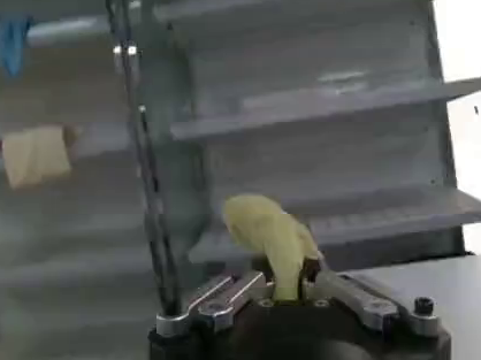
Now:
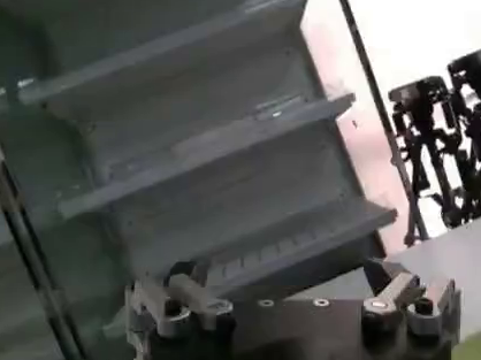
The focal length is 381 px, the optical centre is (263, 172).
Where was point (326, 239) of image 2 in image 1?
[422, 220]
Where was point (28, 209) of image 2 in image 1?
[148, 123]
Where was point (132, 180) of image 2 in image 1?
[246, 117]
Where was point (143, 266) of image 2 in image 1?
[221, 204]
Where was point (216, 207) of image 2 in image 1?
[304, 165]
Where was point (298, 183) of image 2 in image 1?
[391, 159]
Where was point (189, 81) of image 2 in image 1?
[305, 32]
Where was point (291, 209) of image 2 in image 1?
[377, 184]
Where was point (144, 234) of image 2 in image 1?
[229, 174]
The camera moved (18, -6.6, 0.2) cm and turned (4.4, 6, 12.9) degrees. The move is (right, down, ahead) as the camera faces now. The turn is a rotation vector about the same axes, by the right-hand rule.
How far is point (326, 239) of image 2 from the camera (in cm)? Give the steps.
In image 1: (422, 220)
Lens distortion: small
Corrected for the turn = (422, 220) rotated by (-4.4, -6, -12.9) degrees = (388, 216)
Parallax in x = 388 - 326 = 62 px
Pixels from centre = 388 - 263 = 125 px
Depth = (focal length · move right - pixels from centre · move ahead) / parallax = (381 · 18 - 125 · 0.2) / 62 = (6858 - 25) / 62 = 6833 / 62 = 110.2 cm
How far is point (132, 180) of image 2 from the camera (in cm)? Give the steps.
In image 1: (246, 117)
Lens distortion: small
Corrected for the turn = (246, 117) rotated by (-4.4, -6, -12.9) degrees = (198, 156)
Parallax in x = 198 - 132 = 66 px
Pixels from centre = 198 - 263 = -65 px
Depth = (focal length · move right - pixels from centre · move ahead) / parallax = (381 · 18 - (-65) · 0.2) / 66 = (6858 - (-13)) / 66 = 6871 / 66 = 104.1 cm
